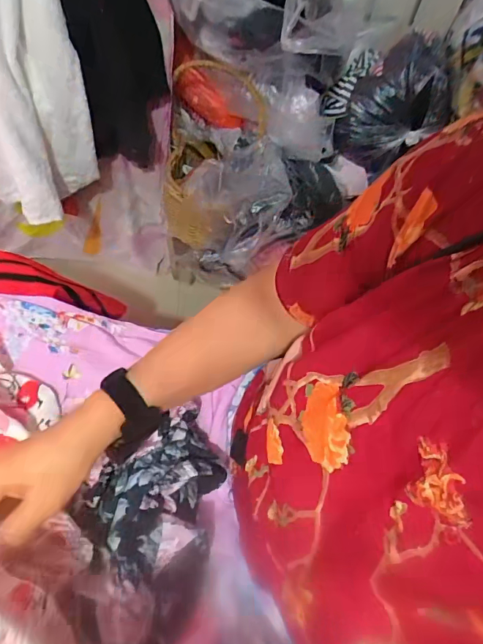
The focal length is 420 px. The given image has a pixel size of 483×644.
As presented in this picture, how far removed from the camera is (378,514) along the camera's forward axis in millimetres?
275

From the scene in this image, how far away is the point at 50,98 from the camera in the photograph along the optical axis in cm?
60.3

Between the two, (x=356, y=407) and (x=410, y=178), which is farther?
(x=356, y=407)

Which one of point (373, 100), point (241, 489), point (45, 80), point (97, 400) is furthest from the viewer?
point (373, 100)

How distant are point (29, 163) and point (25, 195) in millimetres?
59

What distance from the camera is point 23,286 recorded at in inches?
22.85

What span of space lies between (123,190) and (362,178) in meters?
0.49

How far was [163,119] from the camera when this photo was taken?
2.524ft

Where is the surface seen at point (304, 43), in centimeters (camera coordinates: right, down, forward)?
(7.7, -34.4, 52.0)

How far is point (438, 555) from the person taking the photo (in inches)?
9.01

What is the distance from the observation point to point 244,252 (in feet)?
2.69

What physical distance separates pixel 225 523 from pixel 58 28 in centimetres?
65.6

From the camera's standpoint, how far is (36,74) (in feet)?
1.91

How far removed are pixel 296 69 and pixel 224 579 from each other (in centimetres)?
70.9

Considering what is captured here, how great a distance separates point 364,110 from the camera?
0.77 metres

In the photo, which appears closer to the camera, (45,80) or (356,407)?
(356,407)

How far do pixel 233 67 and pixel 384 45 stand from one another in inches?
13.31

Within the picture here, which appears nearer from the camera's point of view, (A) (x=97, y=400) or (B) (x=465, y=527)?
(B) (x=465, y=527)

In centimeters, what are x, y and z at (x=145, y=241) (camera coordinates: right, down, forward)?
(-24.0, -20.2, 106.0)

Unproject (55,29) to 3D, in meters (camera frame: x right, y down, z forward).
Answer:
(-0.244, -0.383, 0.551)

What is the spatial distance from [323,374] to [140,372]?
0.539 ft

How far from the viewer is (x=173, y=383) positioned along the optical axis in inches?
15.30

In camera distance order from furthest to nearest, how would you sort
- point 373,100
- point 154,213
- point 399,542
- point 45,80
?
point 154,213 > point 373,100 > point 45,80 > point 399,542
